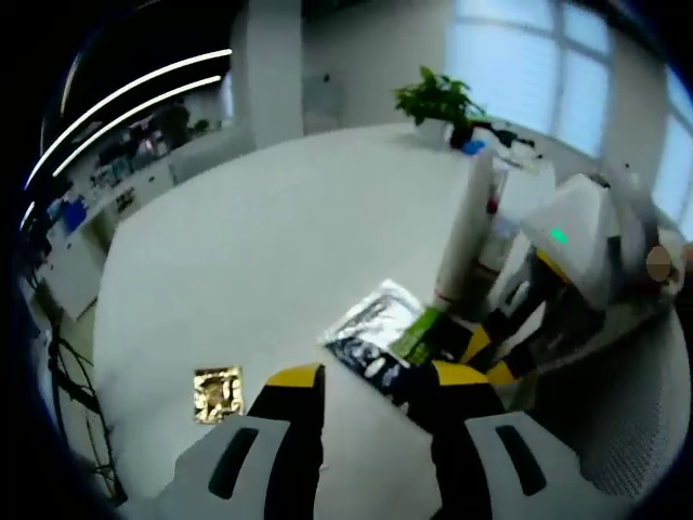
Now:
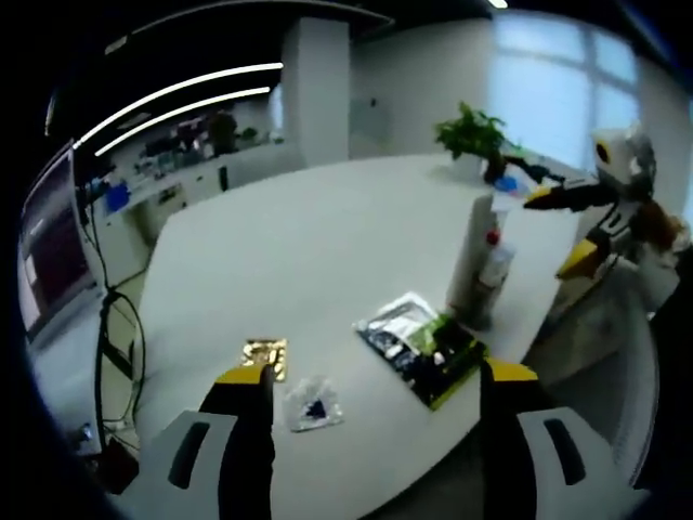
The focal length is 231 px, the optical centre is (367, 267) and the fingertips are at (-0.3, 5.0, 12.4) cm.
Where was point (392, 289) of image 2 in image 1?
[363, 282]
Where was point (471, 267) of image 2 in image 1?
[469, 247]
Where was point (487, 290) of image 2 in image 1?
[491, 275]
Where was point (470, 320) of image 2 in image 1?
[466, 311]
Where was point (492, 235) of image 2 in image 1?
[491, 203]
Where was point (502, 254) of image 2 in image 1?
[507, 227]
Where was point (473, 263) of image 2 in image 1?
[471, 242]
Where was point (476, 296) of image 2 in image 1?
[475, 282]
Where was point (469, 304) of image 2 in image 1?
[466, 295]
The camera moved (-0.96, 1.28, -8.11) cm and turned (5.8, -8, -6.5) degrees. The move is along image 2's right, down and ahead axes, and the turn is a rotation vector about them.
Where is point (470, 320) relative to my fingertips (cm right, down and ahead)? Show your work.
In image 1: (466, 311)
Lens distortion: small
Without the rotation = (466, 311) rotated by (-5.8, 8, 6.5) degrees = (503, 354)
Parallax in y = 354 − 320 = 34 px
Pixels from centre = 354 − 267 = 87 px
Depth = (focal length × move down − pixels from centre × move ahead) ÷ parallax = (231 × 1.28 − 87 × (-8.11)) ÷ 34 = (295.68 − (-705.57)) ÷ 34 = 1001.25 ÷ 34 = 29.4 cm
Right of the camera ≈ 14.4 cm
Down from the camera ≈ 7.4 cm
Offset = (right, down, depth) − fingertips = (14.4, 7.4, 29.4) − (-0.3, 5.0, 12.4) = (14.7, 2.4, 17.0) cm
Between the fingers? no
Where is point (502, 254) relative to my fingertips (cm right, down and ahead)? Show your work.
In image 1: (507, 227)
Lens distortion: large, but it mostly cancels out here
Without the rotation = (507, 227) rotated by (-5.8, 8, 6.5) degrees = (557, 267)
Parallax in x = 557 − 502 = 55 px
Pixels from centre = 557 − 367 = 190 px
Depth = (focal length × move right − pixels from centre × move ahead) ÷ parallax = (231 × (-0.96) − 190 × (-8.11)) ÷ 55 = (-221.76 − (-1540.9)) ÷ 55 = 1319.14 ÷ 55 = 24.0 cm
Right of the camera ≈ 16.1 cm
Down from the camera ≈ -1.5 cm
Offset = (right, down, depth) − fingertips = (16.1, -1.5, 24.0) − (-0.3, 5.0, 12.4) = (16.4, -6.5, 11.6) cm
Between the fingers? no
